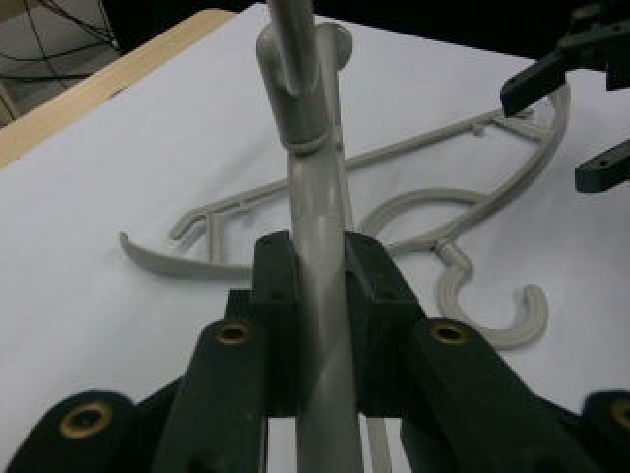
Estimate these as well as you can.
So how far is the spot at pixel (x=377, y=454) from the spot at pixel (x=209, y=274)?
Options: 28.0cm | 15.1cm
15.1cm
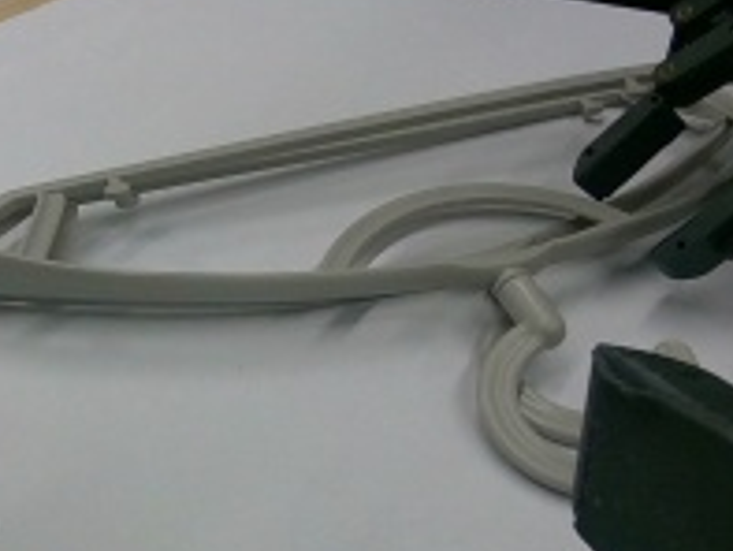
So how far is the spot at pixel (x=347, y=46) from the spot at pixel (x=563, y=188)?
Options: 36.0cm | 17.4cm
17.4cm
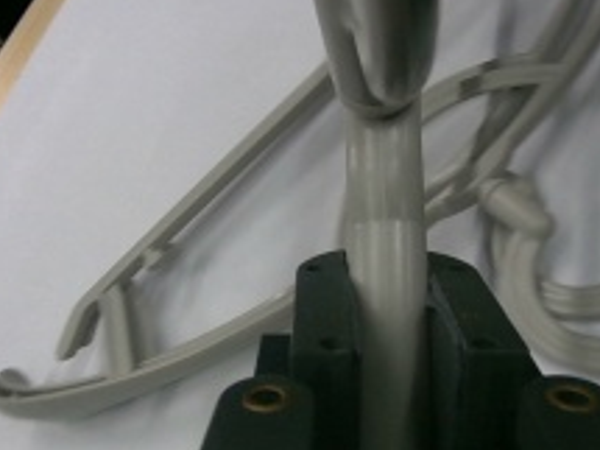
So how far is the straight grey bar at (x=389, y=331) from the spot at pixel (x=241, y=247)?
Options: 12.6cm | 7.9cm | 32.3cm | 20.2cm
20.2cm
